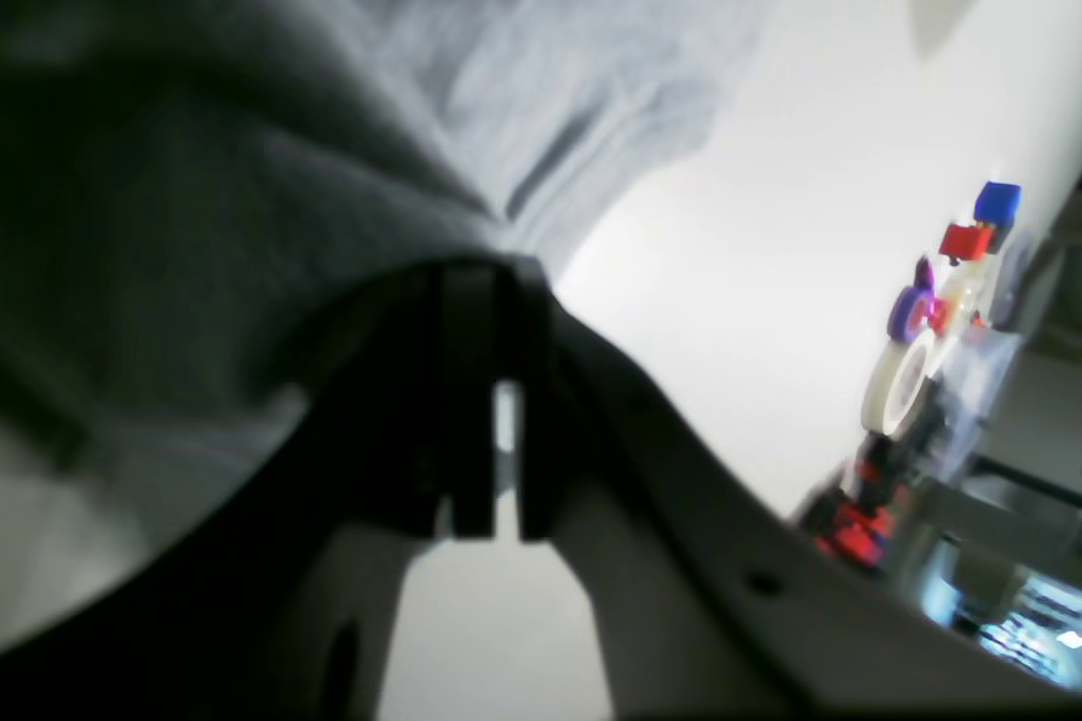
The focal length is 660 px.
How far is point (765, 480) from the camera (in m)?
0.53
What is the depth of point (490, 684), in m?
0.35
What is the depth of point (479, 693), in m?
0.34
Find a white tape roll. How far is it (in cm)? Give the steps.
Position in the image: (897, 381)
Opposite edges: (874, 431), (916, 337)
Size in the image = √((916 - 874)² + (431 - 337)²) = 103 px
Real size ≈ 10.2 cm
Distance from the camera = focal length · real size / size in the image = 660 · 10.2 / 103 = 65.4 cm
